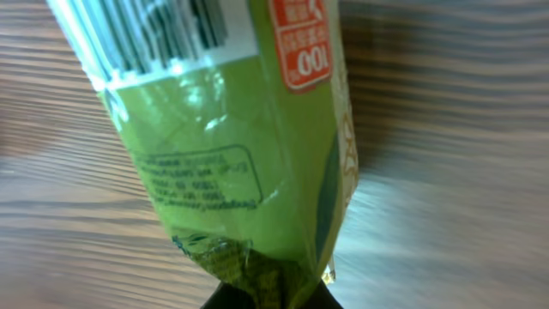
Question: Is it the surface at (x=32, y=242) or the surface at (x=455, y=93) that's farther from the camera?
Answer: surface at (x=32, y=242)

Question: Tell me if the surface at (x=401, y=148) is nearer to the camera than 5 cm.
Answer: No.

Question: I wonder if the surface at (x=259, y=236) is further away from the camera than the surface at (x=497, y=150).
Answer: No.

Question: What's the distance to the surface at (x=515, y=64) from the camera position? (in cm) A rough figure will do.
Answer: 8

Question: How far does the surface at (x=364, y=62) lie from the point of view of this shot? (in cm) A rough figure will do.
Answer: 9

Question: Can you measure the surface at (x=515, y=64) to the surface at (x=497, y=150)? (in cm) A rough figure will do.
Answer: 3

